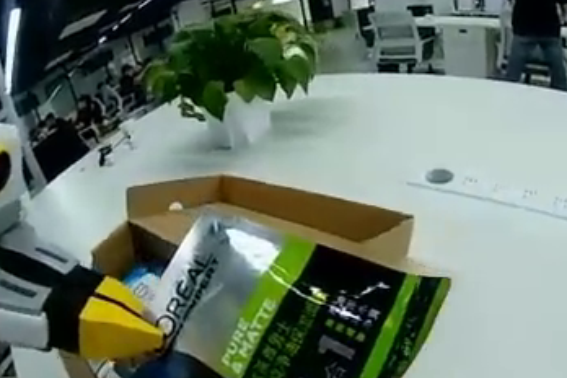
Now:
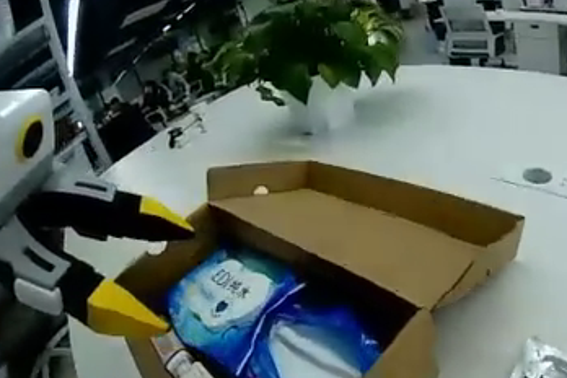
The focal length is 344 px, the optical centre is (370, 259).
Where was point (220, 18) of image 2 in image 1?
[155, 29]
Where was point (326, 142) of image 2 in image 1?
[242, 155]
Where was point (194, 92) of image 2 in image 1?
[126, 105]
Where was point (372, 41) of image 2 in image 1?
[288, 55]
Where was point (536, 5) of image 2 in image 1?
[468, 9]
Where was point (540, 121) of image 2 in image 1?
[450, 124]
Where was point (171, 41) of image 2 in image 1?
[106, 53]
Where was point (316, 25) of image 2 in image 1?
[236, 41]
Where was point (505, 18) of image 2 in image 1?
[435, 23]
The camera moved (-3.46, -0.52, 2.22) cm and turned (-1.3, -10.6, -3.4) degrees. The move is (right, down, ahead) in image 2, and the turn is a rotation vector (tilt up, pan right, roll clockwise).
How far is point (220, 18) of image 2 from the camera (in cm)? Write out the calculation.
In image 1: (155, 29)
Lens distortion: too large to triangulate
Estimated depth ~ 488.7 cm
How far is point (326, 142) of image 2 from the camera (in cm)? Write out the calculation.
In image 1: (242, 155)
Lens distortion: too large to triangulate
Estimated depth ~ 63.4 cm
